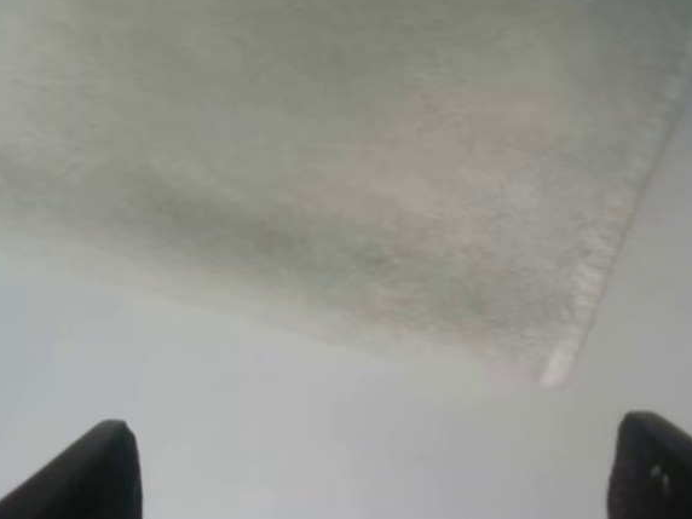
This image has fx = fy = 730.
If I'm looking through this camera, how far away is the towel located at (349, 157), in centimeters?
17.7 centimeters.
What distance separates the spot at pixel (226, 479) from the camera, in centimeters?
20.2 centimeters.
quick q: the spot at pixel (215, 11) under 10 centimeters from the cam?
No.
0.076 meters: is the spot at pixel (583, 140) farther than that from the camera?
Yes.
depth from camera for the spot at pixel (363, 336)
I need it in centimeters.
18.9 centimeters.
